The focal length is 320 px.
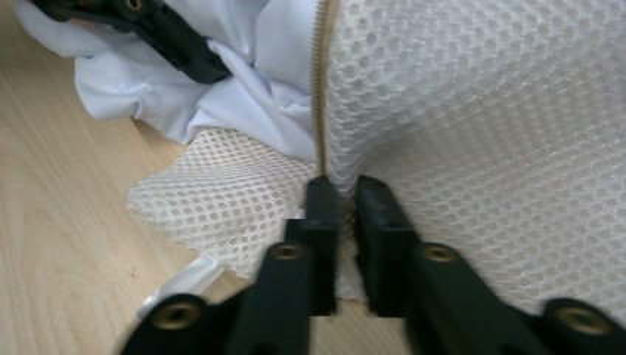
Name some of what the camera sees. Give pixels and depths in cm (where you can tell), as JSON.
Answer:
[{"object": "cloth", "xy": [251, 89], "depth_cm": 13.4}, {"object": "mesh", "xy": [479, 133]}, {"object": "zipper", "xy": [322, 89]}]

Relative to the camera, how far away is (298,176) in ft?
0.433

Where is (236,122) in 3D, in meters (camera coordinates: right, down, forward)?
(-0.034, -0.025, 0.143)

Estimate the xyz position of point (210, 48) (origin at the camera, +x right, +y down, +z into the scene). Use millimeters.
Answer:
(-46, -58, 145)

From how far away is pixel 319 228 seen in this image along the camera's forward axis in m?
0.073

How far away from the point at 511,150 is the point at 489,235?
0.027 m

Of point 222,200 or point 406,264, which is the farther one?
point 222,200

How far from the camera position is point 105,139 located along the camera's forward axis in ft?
0.553

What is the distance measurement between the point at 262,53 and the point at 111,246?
10.6cm

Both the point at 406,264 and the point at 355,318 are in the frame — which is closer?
the point at 406,264

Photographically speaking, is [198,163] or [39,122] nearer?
[198,163]

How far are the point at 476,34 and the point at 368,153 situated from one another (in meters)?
0.041

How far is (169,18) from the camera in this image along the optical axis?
0.137 meters

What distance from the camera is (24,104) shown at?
7.23 inches

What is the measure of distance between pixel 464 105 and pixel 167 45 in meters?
0.125

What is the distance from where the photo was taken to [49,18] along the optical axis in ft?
0.465

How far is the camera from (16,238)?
145 mm

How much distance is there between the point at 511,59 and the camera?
81 millimetres
